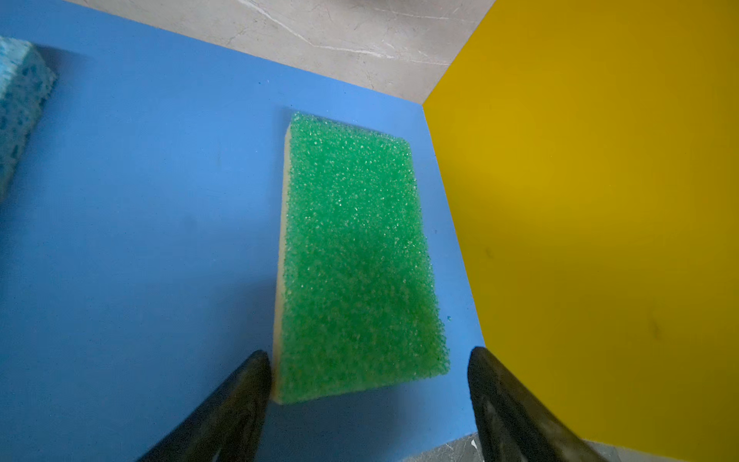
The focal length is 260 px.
Is the point at x=517, y=205 at less than 30cm from the camera?
yep
State how much farther from the camera the point at x=385, y=197 is than the point at x=591, y=211. [cm]
3.4
What's the camera's distance to the point at x=393, y=158, in cm?
15.4
Which is closer: the point at x=555, y=262, the point at x=90, y=354?
point at x=90, y=354
